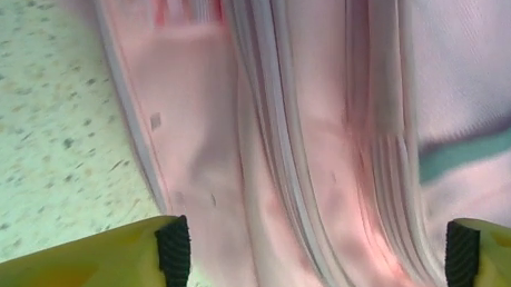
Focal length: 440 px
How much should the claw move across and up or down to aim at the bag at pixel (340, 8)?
0.007 meters right, then 0.029 meters up
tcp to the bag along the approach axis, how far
0.070 meters
